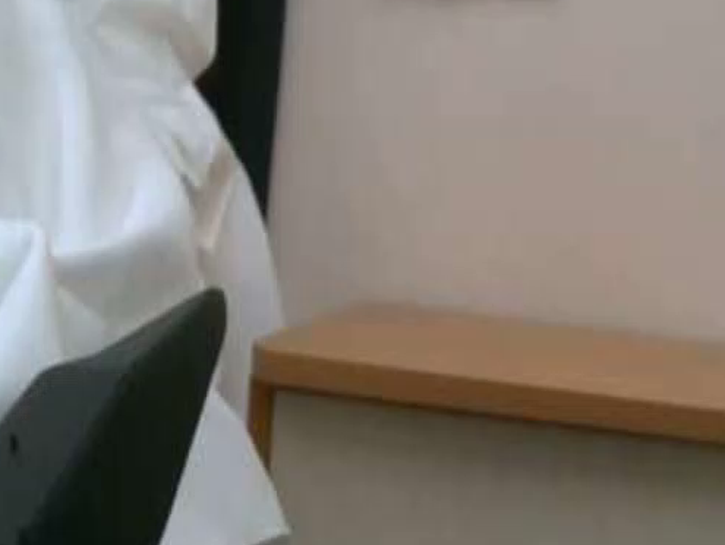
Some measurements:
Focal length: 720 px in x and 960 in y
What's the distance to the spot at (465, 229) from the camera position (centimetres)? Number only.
70.7
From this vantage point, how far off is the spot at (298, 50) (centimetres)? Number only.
74.2
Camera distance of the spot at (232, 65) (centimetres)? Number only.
68.3
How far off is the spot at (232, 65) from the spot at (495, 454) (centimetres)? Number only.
43.1
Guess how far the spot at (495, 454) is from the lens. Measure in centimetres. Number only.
35.7
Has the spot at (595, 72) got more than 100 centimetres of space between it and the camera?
No.
